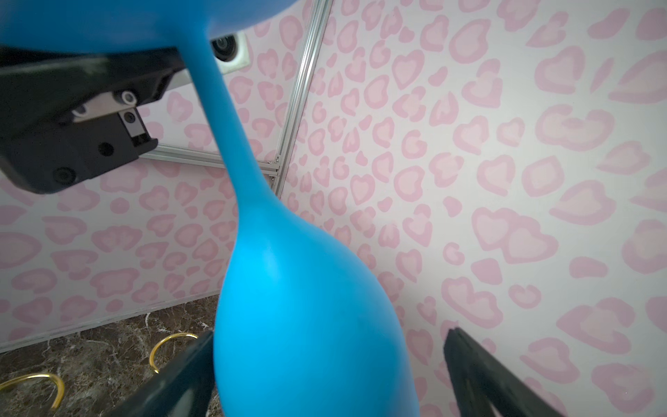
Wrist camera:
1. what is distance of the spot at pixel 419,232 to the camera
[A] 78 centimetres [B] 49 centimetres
[B] 49 centimetres
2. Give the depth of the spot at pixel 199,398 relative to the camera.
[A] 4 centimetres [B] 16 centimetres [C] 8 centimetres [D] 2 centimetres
[C] 8 centimetres
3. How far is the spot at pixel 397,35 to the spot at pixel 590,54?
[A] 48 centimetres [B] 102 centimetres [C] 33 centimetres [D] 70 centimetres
[C] 33 centimetres
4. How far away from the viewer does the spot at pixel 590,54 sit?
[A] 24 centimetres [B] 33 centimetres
[B] 33 centimetres
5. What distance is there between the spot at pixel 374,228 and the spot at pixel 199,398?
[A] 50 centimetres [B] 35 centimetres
[A] 50 centimetres
